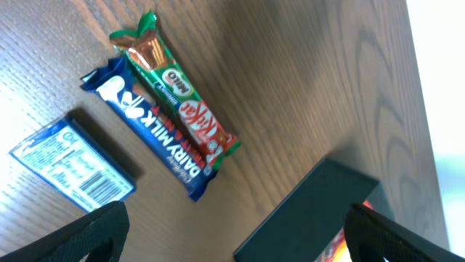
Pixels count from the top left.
Q1. Which direction in the image, down or up, should the blue wrapper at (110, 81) be moved toward the small box at (62, 155)?
(A) down
(B) up
A1. A

Q2. Does a forward move of 0.047 meters leave the gripper's fingertips short of the small box at (62, 155)?
(A) Yes
(B) No
A2. A

Q3. Would moving right or moving left take the gripper toward the blue wrapper?
(A) right
(B) left
A3. B

Q4. gripper needs to line up with the small box at (62, 155). which way should it move sideways, left or right?
(A) left
(B) right
A4. A

